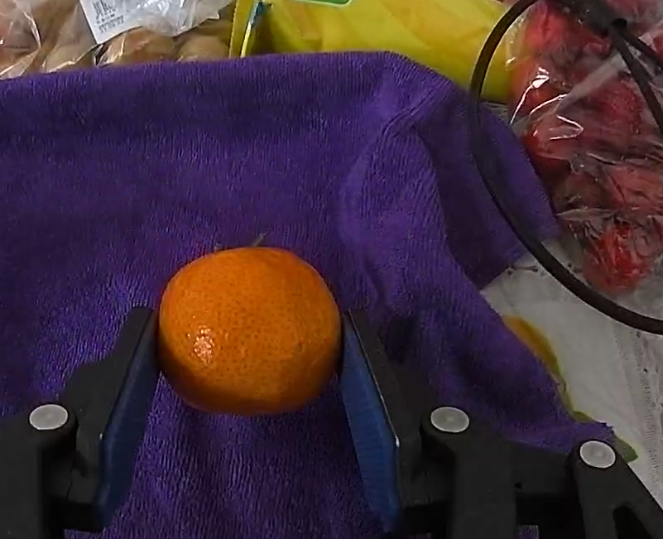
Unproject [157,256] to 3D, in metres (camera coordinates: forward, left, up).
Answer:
(0.167, 0.059, 0.004)

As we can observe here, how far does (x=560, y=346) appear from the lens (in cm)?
15.4

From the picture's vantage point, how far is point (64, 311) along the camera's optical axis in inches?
6.18

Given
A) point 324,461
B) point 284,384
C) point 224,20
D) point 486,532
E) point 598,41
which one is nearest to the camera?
point 486,532

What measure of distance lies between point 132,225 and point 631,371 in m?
0.181

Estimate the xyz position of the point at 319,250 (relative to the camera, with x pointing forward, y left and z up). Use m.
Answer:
(0.166, 0.004, 0.006)

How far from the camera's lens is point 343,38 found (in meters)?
0.173

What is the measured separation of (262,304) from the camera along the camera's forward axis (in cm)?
10.4

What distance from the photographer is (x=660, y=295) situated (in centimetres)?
15.2

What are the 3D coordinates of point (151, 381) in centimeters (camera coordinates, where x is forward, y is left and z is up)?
(10.0, 3.6, -2.4)

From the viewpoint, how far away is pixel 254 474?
13.4cm

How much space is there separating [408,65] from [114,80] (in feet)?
0.353

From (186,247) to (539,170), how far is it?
0.123m

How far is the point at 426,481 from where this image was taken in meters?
0.073

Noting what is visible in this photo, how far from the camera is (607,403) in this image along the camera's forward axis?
144 millimetres

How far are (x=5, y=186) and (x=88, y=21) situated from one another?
7.9cm

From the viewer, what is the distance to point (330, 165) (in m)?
0.174

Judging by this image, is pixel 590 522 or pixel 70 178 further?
pixel 70 178

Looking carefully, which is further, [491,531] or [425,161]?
[425,161]

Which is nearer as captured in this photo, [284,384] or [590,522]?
[590,522]

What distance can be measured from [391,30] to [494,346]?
11.9cm

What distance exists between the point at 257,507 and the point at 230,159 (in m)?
0.121

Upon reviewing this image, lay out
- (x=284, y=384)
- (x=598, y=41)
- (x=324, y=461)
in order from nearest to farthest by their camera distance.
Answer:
(x=284, y=384) < (x=324, y=461) < (x=598, y=41)
